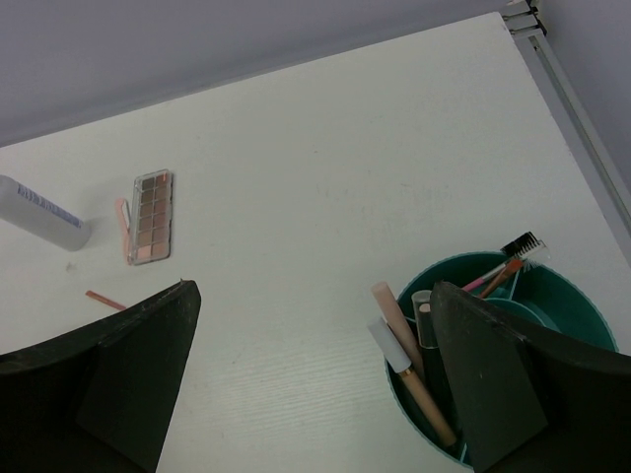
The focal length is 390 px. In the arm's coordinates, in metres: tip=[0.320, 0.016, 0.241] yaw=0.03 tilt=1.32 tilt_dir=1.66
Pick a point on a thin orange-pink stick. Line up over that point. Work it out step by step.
Thin orange-pink stick: pixel (91, 295)
Spot straight below the gripper: (375, 370)
Gap right in the picture ≈ -0.338 m
Gap up in the picture ≈ 0.095 m
Picture right, in the arm's axes = (cos(yaw), sin(yaw)) = (cos(0.03), sin(0.03)) = (1.000, 0.030)
Picture up, in the arm's axes = (-sin(yaw), cos(yaw)) = (-0.030, 1.000)
Move = gap right × picture right + gap up × picture up = -0.338 × (1.000, 0.030) + 0.095 × (-0.030, 1.000) = (-0.341, 0.085) m
Target = tip + move = (0.320, 0.016) + (-0.341, 0.085) = (-0.021, 0.101) m
Distance to move = √((-0.341)² + 0.085²) = 0.351 m
Lined up already (within 0.02 m)? 0.351 ≥ 0.02, so no
